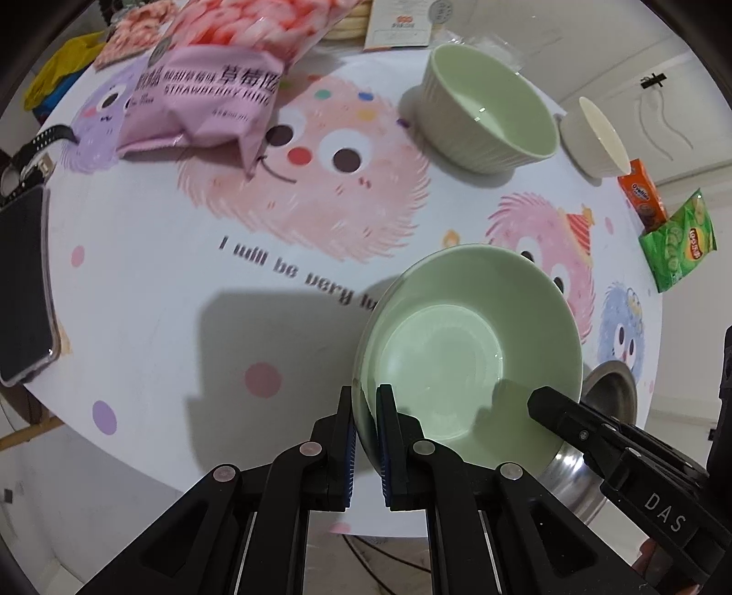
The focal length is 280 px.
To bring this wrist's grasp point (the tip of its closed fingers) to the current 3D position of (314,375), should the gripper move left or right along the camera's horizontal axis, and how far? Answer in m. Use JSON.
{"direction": "left", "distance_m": 0.031}

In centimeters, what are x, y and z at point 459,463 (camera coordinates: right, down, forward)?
(2.4, 3.7, 6.4)

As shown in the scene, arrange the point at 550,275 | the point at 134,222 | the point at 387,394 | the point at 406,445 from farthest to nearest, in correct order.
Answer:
the point at 550,275, the point at 134,222, the point at 387,394, the point at 406,445

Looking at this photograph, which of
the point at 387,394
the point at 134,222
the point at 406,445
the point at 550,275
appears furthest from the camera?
the point at 550,275

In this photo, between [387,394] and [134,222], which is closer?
[387,394]

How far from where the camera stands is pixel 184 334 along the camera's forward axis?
0.138 meters

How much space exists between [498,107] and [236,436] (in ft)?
1.071

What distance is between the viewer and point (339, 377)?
16.1 centimetres

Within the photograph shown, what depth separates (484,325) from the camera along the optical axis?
151 mm

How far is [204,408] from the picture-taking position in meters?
0.140

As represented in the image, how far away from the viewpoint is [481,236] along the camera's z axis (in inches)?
7.45

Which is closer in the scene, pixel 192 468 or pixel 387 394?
pixel 387 394

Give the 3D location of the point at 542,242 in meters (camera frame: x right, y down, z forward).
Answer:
(0.154, -0.069, 0.207)

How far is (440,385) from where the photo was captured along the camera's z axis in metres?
0.148

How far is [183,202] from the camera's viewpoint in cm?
13.8

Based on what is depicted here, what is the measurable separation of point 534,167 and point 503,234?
105 mm

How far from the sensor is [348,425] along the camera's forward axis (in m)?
0.084

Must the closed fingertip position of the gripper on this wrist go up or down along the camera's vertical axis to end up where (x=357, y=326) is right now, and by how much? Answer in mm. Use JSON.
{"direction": "up", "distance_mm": 31}

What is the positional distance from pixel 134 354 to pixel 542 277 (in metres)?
0.229

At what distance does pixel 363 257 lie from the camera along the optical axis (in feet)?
0.545

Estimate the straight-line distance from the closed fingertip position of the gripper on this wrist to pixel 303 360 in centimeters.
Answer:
4.6

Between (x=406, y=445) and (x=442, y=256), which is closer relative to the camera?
(x=406, y=445)

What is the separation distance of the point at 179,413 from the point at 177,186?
143mm

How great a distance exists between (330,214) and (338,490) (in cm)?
14.8

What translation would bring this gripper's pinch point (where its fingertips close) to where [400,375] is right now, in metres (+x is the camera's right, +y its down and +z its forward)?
(0.017, -0.006, 0.013)

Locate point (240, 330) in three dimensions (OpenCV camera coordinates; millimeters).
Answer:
(-72, 5, 147)

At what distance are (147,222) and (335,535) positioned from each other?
246mm
